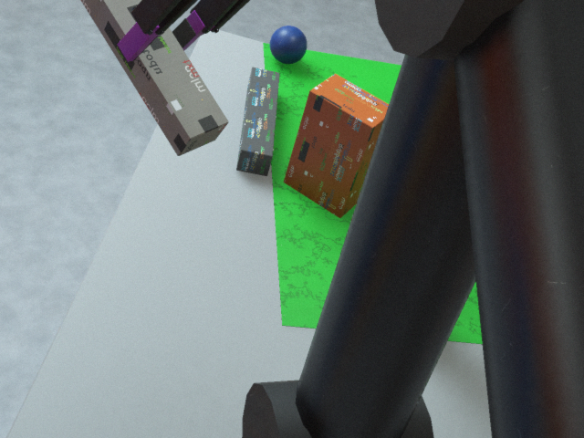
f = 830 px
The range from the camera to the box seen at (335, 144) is 102 cm.
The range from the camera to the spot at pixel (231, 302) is 93 cm.
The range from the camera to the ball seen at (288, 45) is 127 cm.
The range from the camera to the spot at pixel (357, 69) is 135 cm.
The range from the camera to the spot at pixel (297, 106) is 123 cm.
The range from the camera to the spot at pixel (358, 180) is 104 cm.
